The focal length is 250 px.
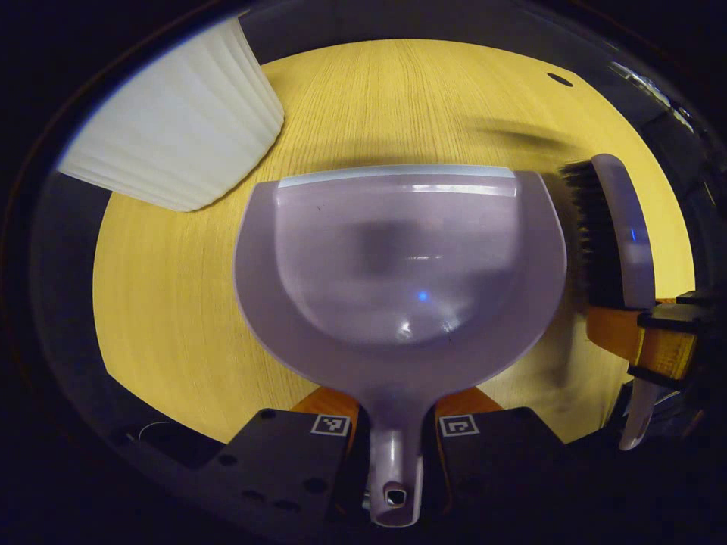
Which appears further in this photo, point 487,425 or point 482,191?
point 482,191

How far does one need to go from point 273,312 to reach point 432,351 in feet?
0.306

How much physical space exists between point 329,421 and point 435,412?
4.2 cm

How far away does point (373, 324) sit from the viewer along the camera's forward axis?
13.7cm

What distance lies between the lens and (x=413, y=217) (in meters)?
0.137

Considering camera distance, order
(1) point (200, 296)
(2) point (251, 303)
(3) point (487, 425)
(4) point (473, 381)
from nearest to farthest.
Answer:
(3) point (487, 425)
(4) point (473, 381)
(2) point (251, 303)
(1) point (200, 296)

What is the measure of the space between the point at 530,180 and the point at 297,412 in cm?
19.2

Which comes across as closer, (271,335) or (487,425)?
(487,425)

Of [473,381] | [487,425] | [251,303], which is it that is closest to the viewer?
[487,425]

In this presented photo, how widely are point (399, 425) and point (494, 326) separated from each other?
7.9 centimetres

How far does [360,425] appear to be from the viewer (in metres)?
0.078

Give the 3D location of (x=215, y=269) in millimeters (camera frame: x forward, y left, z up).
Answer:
(170, 122, 3)

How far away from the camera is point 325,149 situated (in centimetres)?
16.8

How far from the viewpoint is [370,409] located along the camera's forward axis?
91 mm

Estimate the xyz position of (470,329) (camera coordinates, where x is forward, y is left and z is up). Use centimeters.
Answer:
(12.4, -6.1, -3.8)

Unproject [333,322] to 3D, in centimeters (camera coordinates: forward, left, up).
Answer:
(14.0, 1.8, -3.4)

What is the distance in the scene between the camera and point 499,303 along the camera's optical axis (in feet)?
0.408

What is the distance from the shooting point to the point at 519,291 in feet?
0.389

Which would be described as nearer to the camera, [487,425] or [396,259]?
[487,425]

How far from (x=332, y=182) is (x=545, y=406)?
0.789ft

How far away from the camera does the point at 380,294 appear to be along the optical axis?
138mm

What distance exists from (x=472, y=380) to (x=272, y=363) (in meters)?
0.131

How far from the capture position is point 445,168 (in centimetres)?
12.8
